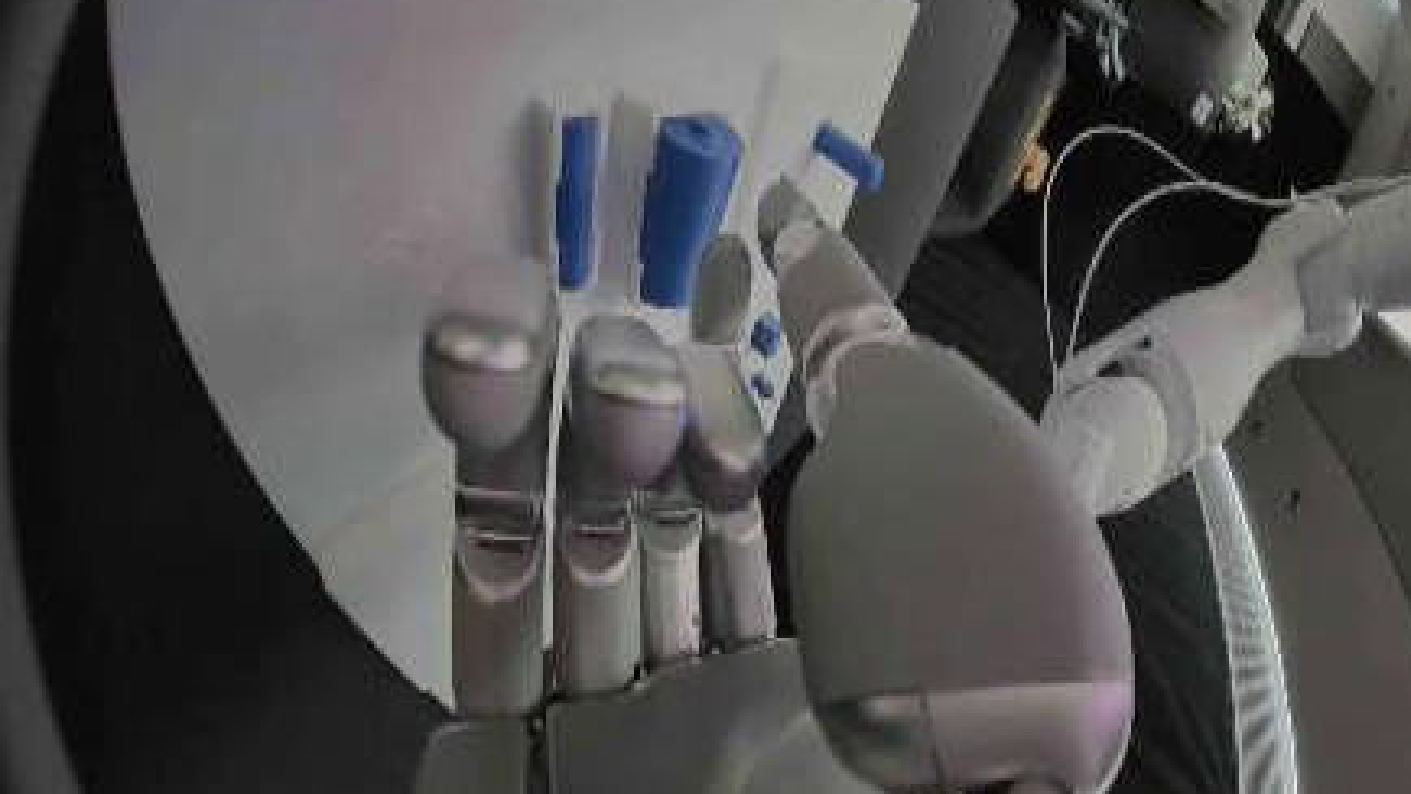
(1) will need to grip the blue cylinder at pixel (697,164), how wide is it
Reply in plain English.
Solution: Approximately 2.7 cm.
